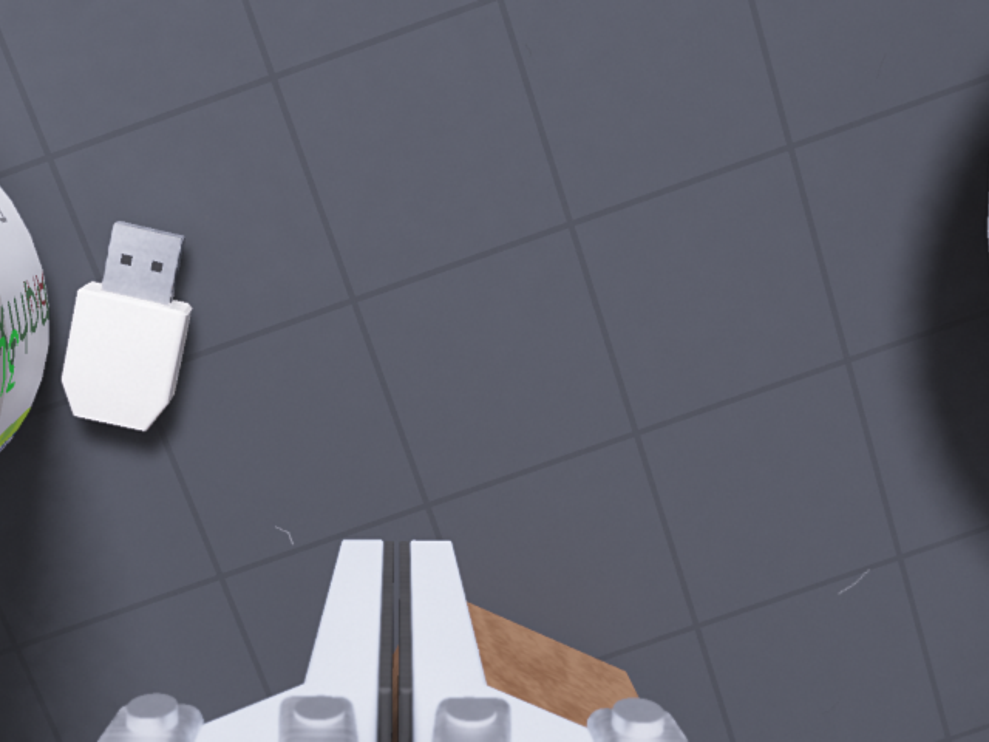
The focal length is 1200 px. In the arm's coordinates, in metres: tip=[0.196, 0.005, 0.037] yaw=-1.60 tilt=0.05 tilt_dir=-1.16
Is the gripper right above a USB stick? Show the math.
USB stick: at (129, 331)
Going straight down, the gripper lands at: (381, 473)
Gap right in the image ~ -0.044 m
Gap up in the image ~ 0.029 m
Image right, in the arm's axes = (cos(yaw), sin(yaw)) = (cos(-1.60), sin(-1.60)) = (-0.029, -1.000)
Image up, in the arm's axes = (-sin(yaw), cos(yaw)) = (1.000, -0.029)
Move = gap right * image right + gap up * image up = -0.044 * (-0.029, -1.000) + 0.029 * (1.000, -0.029) = (0.030, 0.043) m
Goal = tip + move = (0.196, 0.005) + (0.030, 0.043) = (0.226, 0.048) m
Length of the move = sqrt(0.030**2 + 0.043**2) = 0.052 m
Lined up (within 0.02 m)? 0.052 >= 0.02, so no
